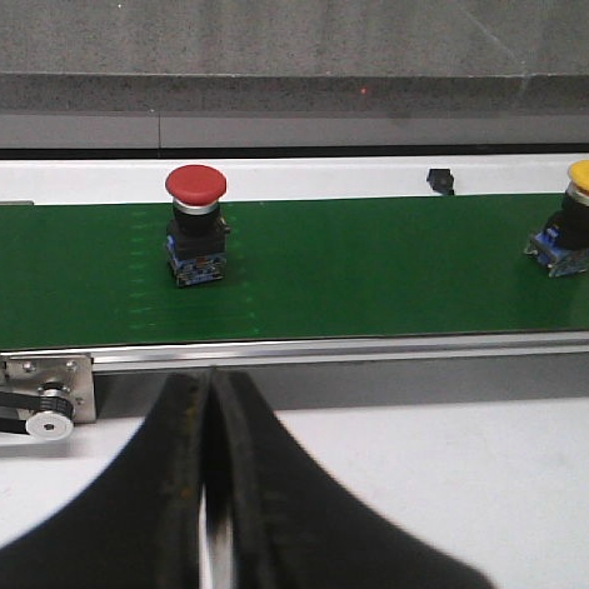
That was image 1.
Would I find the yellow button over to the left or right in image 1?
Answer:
right
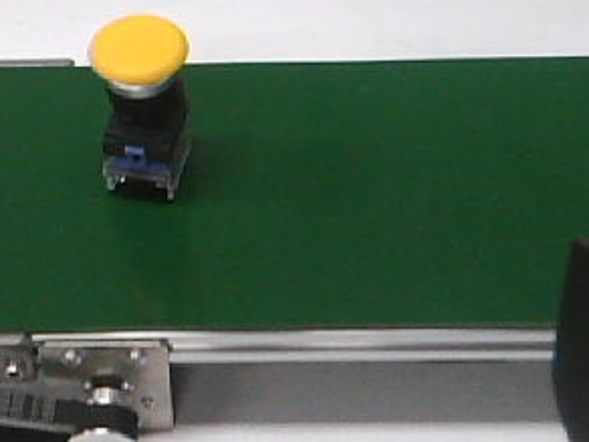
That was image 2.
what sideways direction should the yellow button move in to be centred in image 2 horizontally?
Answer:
right
